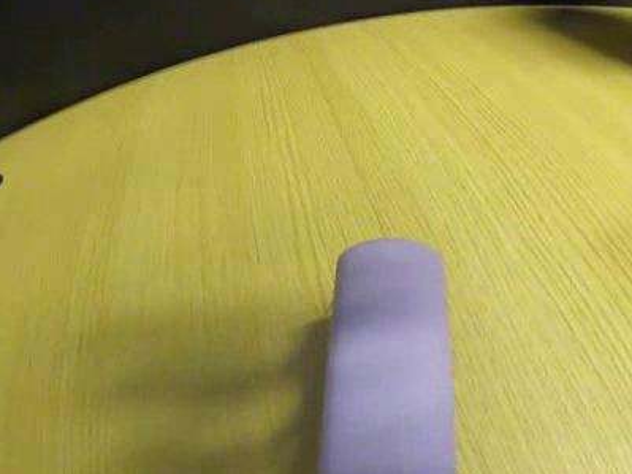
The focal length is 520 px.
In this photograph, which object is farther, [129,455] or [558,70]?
[558,70]

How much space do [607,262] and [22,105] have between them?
1.646ft

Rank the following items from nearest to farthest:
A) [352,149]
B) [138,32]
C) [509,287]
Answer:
[509,287], [352,149], [138,32]

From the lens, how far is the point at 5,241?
1.029 feet

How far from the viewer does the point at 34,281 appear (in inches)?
10.67

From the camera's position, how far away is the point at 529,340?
0.578 feet

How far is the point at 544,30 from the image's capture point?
38.8 cm

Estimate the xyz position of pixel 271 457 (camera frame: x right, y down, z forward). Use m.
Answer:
(-0.017, 0.087, 0.163)

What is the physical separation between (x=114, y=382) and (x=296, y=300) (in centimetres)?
9.1

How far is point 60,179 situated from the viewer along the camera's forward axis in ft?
1.148

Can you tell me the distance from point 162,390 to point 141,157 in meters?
0.203

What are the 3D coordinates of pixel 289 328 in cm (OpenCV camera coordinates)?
(-1.1, 4.2, 20.3)

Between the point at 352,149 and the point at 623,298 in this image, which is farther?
the point at 352,149

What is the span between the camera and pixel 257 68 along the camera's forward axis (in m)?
0.404

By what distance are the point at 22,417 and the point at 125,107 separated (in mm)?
308

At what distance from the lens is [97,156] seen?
359 mm

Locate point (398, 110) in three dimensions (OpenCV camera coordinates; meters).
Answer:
(0.048, -0.093, 0.310)

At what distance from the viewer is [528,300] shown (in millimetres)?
190

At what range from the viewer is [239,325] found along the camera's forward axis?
21.0 centimetres

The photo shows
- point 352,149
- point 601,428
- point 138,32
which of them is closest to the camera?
point 601,428

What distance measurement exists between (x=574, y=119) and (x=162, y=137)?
0.271 meters

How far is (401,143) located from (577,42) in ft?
0.764

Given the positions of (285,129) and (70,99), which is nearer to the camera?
(285,129)
